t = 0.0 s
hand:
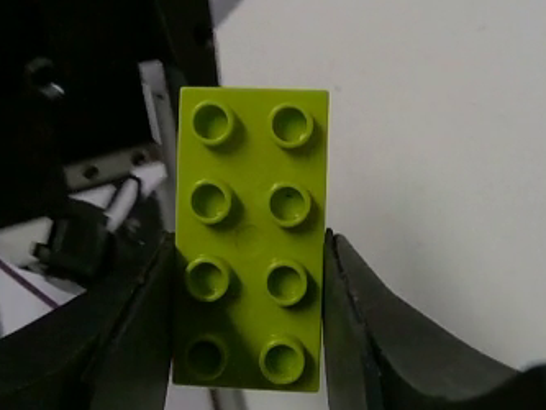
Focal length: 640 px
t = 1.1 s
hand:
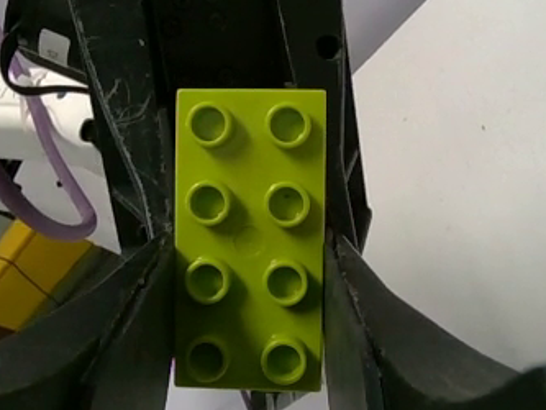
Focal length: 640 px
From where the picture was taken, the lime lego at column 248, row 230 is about 13.6 centimetres away.
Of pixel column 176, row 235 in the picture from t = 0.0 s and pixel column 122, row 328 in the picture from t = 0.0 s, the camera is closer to pixel column 122, row 328 in the picture from t = 0.0 s.
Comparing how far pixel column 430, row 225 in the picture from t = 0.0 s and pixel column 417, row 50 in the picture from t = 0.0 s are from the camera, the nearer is pixel column 430, row 225 in the picture from t = 0.0 s.
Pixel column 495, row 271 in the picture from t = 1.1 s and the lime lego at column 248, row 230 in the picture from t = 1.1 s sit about 43.6 centimetres from each other.
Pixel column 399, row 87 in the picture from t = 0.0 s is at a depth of 56.8 centimetres.
